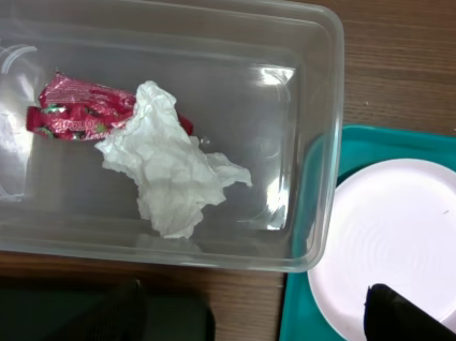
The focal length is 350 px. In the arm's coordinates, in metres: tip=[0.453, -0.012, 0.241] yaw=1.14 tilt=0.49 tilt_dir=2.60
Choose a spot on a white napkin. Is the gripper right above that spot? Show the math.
White napkin: at (181, 175)
Spot straight below the gripper: (240, 217)
Offset right in the picture ≈ -0.051 m
Offset up in the picture ≈ 0.038 m
Picture right, in the arm's axes = (cos(yaw), sin(yaw)) = (cos(1.14), sin(1.14)) = (0.418, 0.909)
Picture up, in the arm's axes = (-sin(yaw), cos(yaw)) = (-0.909, 0.418)
Move = offset right * picture right + offset up * picture up = -0.051 * (0.418, 0.909) + 0.038 * (-0.909, 0.418) = (-0.056, -0.030) m
Target = tip + move = (0.453, -0.012) + (-0.056, -0.030) = (0.397, -0.042) m
Distance to move = sqrt((-0.056)^2 + (-0.030)^2) = 0.064 m
Lined up (within 0.02 m)? 0.064 >= 0.02, so no
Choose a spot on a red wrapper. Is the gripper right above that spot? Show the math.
Red wrapper: at (86, 109)
Spot straight below the gripper: (240, 217)
Offset right in the picture ≈ -0.130 m
Offset up in the picture ≈ 0.091 m
Picture right, in the arm's axes = (cos(yaw), sin(yaw)) = (cos(1.14), sin(1.14)) = (0.418, 0.909)
Picture up, in the arm's axes = (-sin(yaw), cos(yaw)) = (-0.909, 0.418)
Move = offset right * picture right + offset up * picture up = -0.130 * (0.418, 0.909) + 0.091 * (-0.909, 0.418) = (-0.137, -0.080) m
Target = tip + move = (0.453, -0.012) + (-0.137, -0.080) = (0.316, -0.092) m
Distance to move = sqrt((-0.137)^2 + (-0.080)^2) = 0.159 m
Lined up (within 0.02 m)? 0.159 >= 0.02, so no
